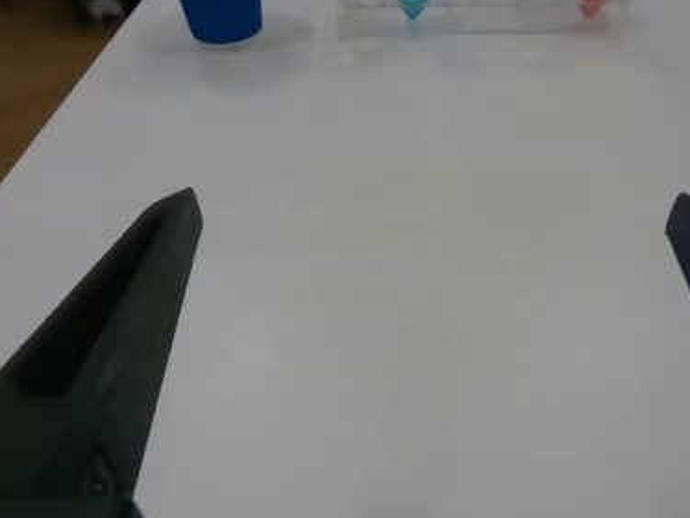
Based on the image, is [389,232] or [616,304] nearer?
[616,304]

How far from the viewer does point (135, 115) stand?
429 millimetres

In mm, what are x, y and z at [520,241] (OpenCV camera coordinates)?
(95, -10, 316)

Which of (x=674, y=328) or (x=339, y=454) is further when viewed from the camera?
(x=674, y=328)

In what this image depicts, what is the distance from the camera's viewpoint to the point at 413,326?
0.282m

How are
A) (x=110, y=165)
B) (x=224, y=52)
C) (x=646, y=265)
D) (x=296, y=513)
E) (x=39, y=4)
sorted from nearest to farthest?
(x=296, y=513) < (x=646, y=265) < (x=110, y=165) < (x=224, y=52) < (x=39, y=4)

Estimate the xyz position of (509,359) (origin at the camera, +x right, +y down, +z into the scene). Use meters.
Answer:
(0.074, 0.045, 0.265)

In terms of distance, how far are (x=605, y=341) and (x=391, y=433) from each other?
10.8 cm

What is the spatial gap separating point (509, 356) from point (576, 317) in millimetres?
41

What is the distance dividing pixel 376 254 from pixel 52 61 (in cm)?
213.7

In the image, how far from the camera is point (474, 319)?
0.282 m

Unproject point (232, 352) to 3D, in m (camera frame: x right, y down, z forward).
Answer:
(-0.051, 0.042, 0.279)

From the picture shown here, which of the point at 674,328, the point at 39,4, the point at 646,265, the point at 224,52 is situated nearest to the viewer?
the point at 674,328

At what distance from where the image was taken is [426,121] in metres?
0.402

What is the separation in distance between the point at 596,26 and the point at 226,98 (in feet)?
1.037

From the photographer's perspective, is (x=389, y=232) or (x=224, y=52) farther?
(x=224, y=52)

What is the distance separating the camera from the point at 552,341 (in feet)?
0.885

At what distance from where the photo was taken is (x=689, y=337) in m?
0.265

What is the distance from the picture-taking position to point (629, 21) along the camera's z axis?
49.2cm

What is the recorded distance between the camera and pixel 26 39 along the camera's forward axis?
7.250ft

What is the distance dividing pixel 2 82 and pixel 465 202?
82.42 inches

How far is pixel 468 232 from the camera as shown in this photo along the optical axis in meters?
0.324

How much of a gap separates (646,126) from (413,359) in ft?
0.806
